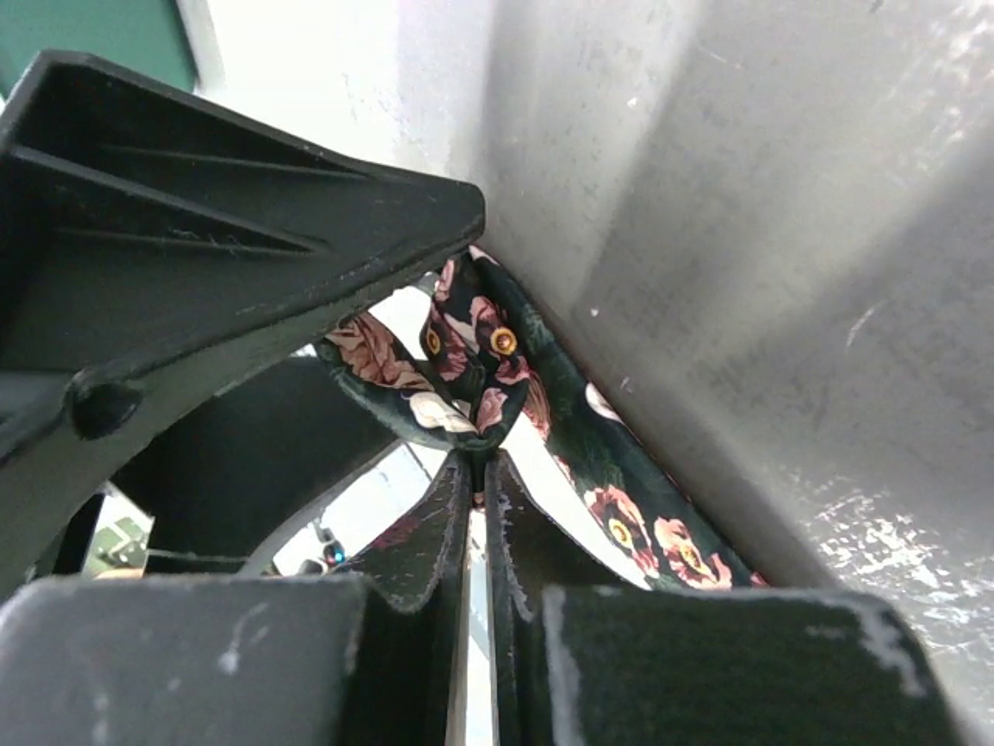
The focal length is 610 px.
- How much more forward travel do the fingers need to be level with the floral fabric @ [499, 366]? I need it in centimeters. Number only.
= 1.6
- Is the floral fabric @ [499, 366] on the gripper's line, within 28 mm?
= Yes
